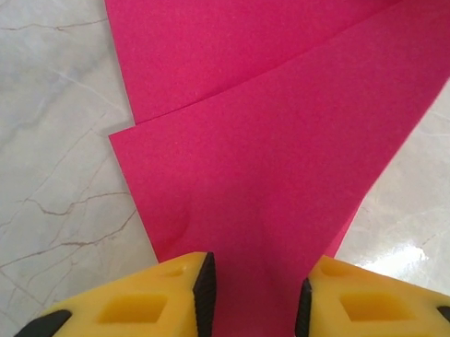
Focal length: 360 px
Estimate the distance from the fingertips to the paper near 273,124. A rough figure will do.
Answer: That's about 4 centimeters.
